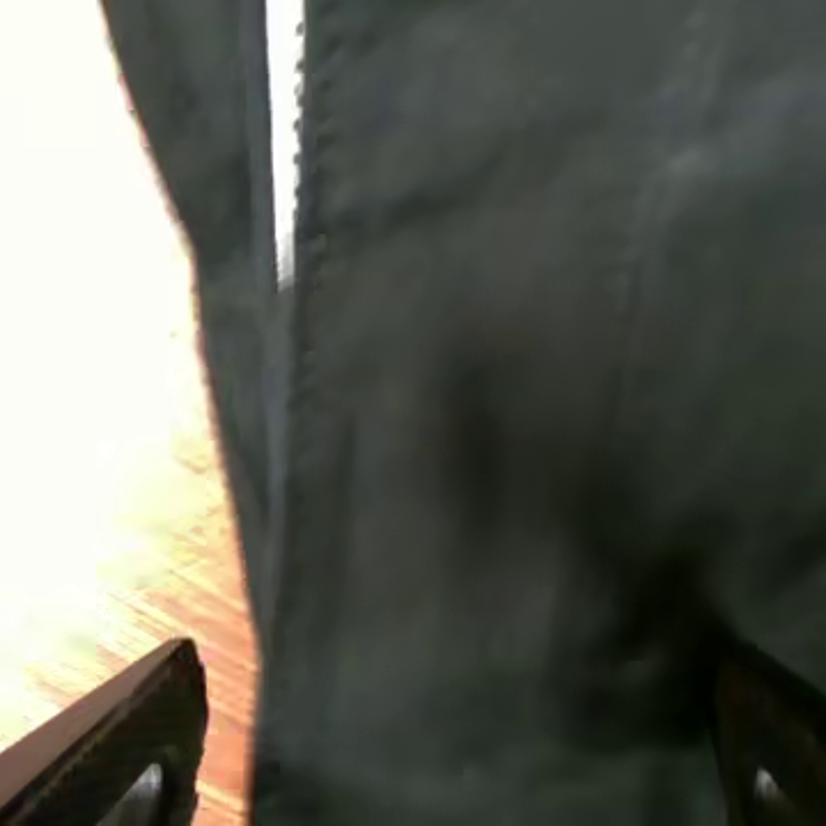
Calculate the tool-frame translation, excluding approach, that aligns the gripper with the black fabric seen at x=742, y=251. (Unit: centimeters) Right: 4.0 cm / up: 4.7 cm.
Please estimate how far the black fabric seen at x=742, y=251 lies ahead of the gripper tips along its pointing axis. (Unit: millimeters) Approx. 33 mm.
